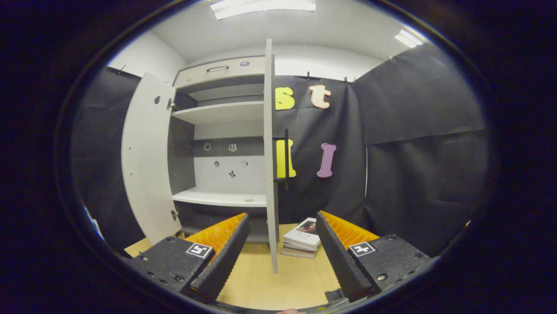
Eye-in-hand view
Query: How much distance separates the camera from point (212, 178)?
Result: ~31.2 in
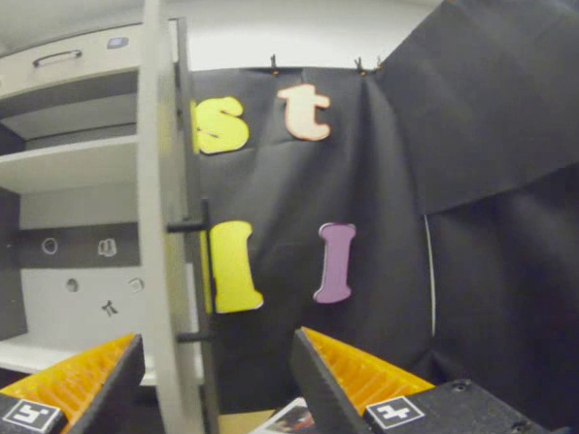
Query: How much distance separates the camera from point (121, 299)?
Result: ~25.4 in
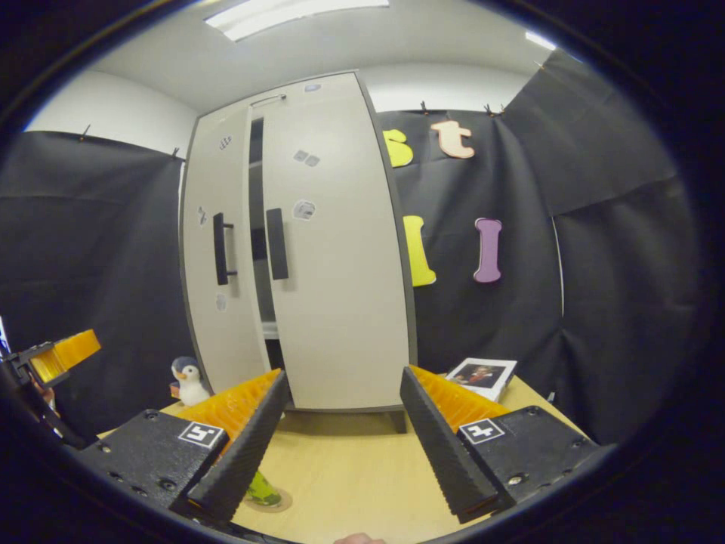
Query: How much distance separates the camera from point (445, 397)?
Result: ~4.1 in
